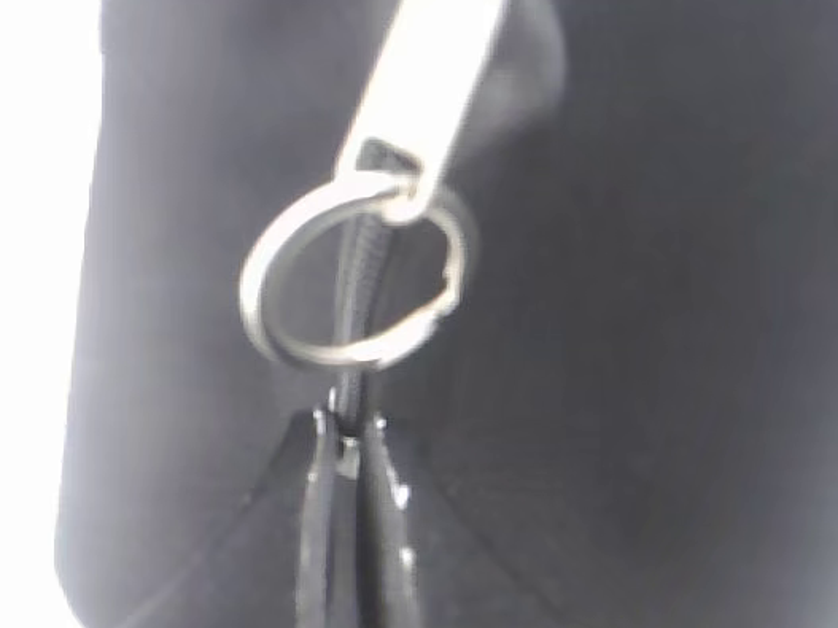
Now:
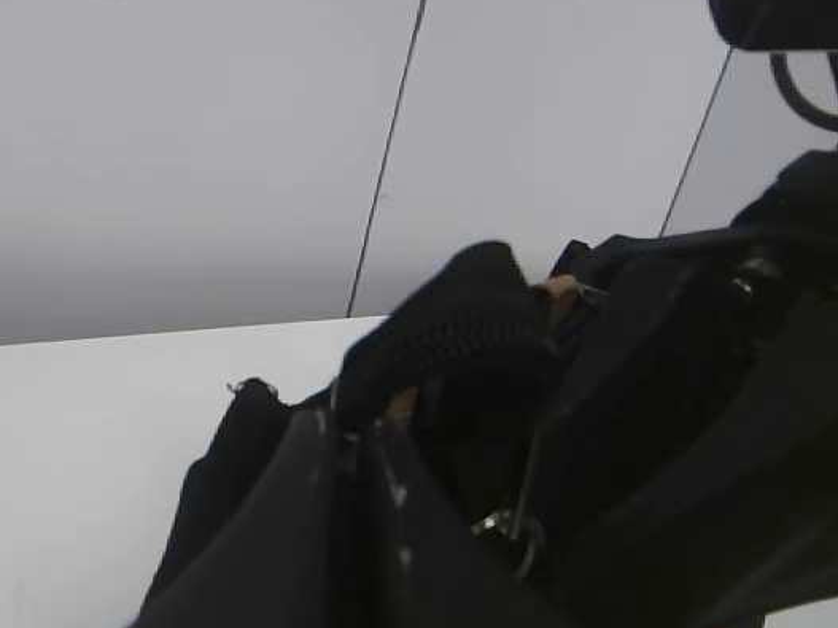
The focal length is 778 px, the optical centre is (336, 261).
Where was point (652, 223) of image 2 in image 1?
out of view
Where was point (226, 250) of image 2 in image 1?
out of view
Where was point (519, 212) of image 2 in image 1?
out of view
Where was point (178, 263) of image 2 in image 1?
out of view
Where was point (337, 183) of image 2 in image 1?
out of view
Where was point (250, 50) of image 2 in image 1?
out of view
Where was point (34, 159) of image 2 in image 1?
out of view
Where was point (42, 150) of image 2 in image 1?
out of view
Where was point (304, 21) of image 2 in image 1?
out of view
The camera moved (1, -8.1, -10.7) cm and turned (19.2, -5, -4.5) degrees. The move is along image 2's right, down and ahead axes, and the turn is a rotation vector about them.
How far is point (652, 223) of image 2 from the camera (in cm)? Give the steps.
Match in image 1: out of view, so can't triangulate
Depth by eye ~ 90.4 cm
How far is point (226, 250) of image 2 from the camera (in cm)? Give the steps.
Match in image 1: out of view, so can't triangulate
Depth by eye ~ 66.9 cm
